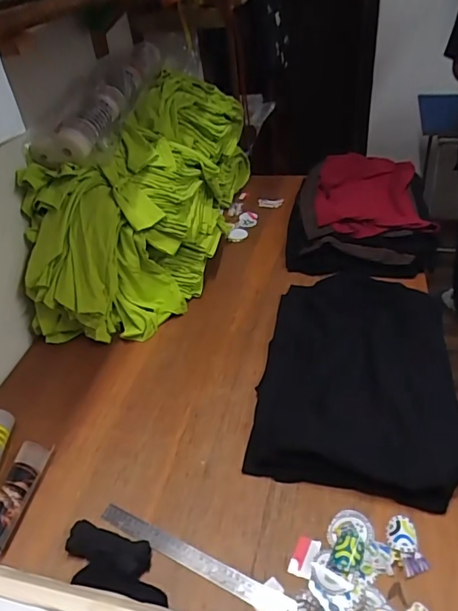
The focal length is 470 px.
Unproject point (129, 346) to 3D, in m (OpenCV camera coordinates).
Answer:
(-0.222, 0.092, 1.045)

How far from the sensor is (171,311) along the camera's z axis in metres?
1.102

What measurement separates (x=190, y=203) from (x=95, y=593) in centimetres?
80.5

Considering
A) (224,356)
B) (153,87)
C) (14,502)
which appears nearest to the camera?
(14,502)

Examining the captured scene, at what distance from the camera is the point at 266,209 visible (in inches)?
59.24

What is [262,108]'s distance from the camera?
87.61 inches

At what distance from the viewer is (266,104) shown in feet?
7.200

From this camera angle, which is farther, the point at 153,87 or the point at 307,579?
the point at 153,87

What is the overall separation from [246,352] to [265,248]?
0.367 metres

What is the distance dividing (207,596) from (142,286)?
25.74 inches

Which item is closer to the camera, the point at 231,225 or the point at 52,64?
the point at 52,64

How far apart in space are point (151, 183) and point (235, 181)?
21.67 inches

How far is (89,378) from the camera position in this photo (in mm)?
1003

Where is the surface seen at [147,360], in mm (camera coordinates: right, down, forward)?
(-175, 117, 999)

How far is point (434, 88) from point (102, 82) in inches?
75.97

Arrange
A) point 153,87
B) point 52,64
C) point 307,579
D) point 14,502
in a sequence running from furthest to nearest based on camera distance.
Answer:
point 153,87 → point 52,64 → point 14,502 → point 307,579

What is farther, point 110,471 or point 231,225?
point 231,225

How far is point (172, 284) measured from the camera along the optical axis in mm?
1106

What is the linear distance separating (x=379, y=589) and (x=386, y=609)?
0.024 metres

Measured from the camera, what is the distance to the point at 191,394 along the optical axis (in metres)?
0.917

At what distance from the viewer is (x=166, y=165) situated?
1076 millimetres

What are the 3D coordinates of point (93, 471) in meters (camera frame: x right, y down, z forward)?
(-0.238, 0.293, 0.820)

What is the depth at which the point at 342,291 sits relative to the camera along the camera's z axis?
100.8 cm
